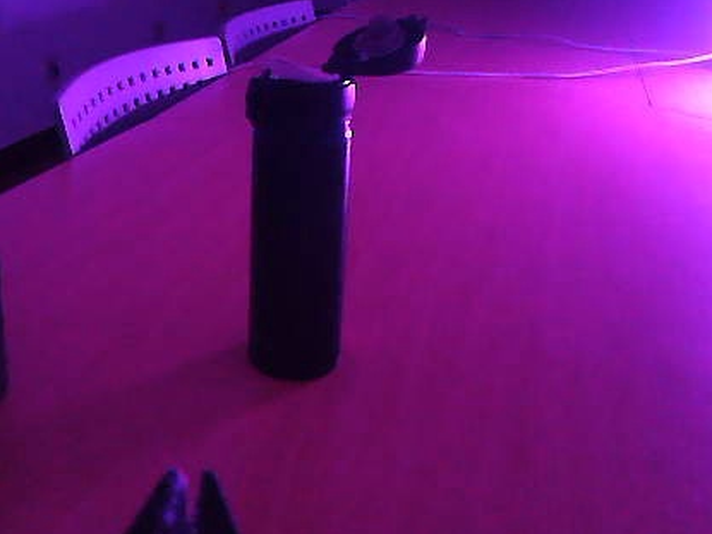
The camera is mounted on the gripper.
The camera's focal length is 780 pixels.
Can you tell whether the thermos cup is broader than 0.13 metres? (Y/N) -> N
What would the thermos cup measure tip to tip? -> about 0.210 metres
